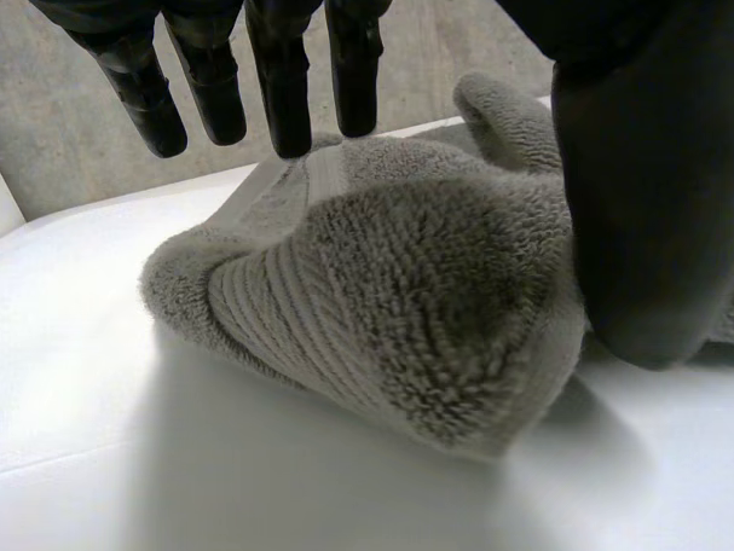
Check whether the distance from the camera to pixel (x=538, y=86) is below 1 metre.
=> Yes
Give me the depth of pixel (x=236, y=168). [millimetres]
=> 632 millimetres
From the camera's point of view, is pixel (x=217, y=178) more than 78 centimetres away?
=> No
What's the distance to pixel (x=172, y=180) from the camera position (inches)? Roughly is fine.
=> 25 inches
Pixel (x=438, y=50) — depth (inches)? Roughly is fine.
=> 25 inches
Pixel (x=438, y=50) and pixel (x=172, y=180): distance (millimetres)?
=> 396 millimetres
